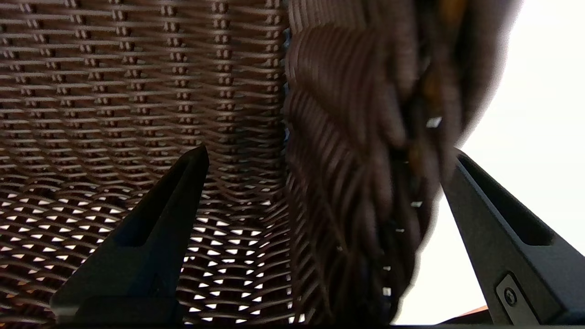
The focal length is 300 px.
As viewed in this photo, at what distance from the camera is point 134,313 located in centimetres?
6.3
